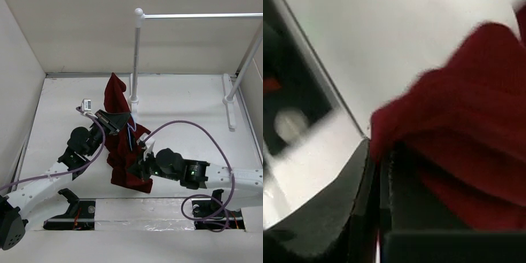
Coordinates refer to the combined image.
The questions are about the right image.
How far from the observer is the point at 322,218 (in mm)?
86

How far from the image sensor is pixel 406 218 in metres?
0.09

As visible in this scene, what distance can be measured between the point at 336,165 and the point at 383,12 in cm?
13.7

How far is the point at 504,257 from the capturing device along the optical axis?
0.03 meters

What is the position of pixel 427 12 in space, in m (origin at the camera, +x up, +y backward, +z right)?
(0.099, -0.368, 0.027)

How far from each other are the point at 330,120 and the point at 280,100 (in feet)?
0.19

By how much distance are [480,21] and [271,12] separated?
0.697 ft

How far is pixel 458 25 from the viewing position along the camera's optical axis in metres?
0.35

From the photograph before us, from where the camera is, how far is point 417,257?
0.03 metres

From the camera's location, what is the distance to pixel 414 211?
88 millimetres

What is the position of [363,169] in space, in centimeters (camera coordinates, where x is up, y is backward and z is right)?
(-0.9, -11.6, -0.8)

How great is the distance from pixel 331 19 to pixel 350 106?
89mm

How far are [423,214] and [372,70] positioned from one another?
302 millimetres

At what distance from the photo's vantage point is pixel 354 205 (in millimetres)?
93

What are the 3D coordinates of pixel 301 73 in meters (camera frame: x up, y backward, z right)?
(0.052, -0.408, -0.084)

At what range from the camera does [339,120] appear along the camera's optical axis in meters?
0.38

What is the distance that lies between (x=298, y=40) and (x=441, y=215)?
361 mm

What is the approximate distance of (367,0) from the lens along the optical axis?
1.307 ft
